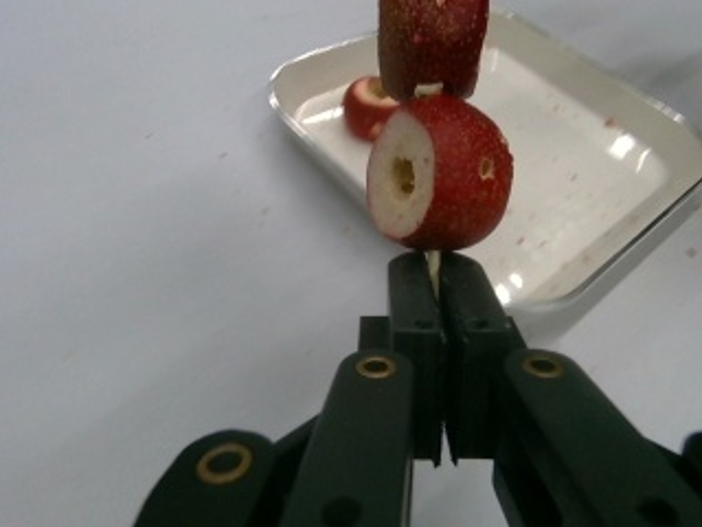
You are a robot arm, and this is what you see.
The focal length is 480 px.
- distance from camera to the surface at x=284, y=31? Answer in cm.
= 25.3
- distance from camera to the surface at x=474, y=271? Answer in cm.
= 8.5
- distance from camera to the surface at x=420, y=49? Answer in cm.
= 7.8
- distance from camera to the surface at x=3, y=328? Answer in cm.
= 14.5
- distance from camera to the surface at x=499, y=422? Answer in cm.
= 6.9
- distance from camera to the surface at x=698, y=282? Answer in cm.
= 17.4
